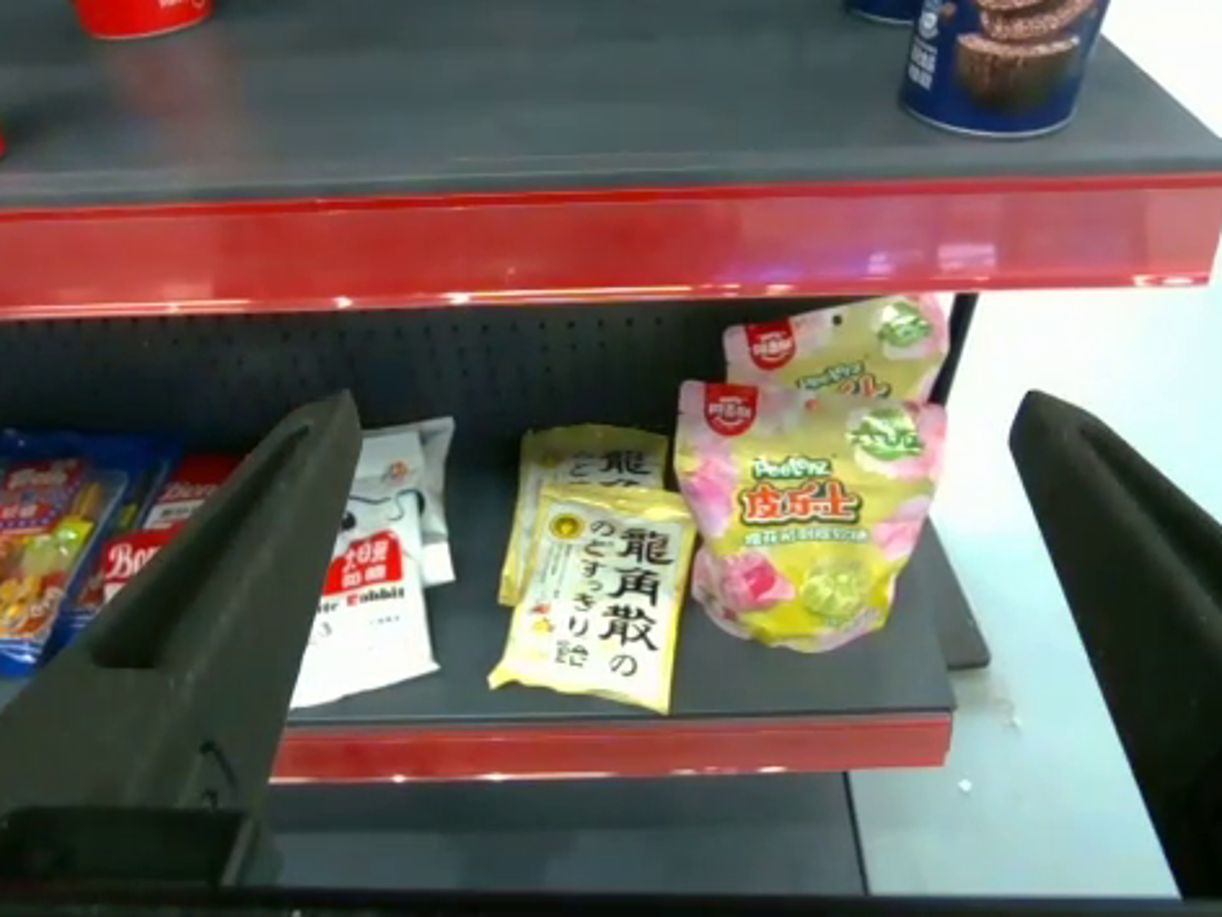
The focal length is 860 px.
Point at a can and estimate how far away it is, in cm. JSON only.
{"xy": [1008, 37], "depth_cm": 30.1}
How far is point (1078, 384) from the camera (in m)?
1.61
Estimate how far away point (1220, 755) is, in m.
0.08
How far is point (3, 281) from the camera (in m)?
0.32
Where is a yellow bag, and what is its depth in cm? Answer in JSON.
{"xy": [594, 622], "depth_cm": 64.7}
